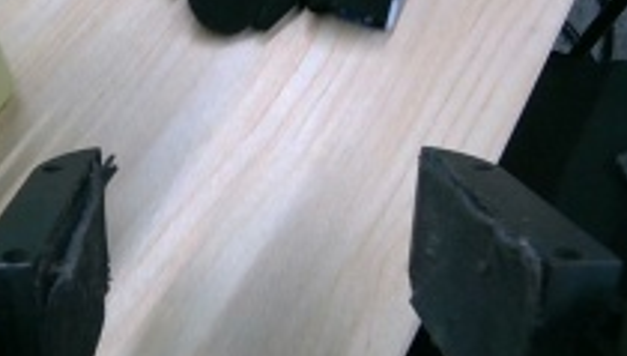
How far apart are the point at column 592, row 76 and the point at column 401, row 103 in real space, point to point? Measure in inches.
6.7 inches.

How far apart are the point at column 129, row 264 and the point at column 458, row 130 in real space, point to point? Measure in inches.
3.1 inches.

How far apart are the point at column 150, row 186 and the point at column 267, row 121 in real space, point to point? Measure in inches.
1.2 inches.

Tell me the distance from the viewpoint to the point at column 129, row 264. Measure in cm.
13.0 centimetres.

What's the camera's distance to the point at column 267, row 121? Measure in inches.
5.8 inches.

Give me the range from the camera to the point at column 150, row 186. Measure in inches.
5.4 inches.

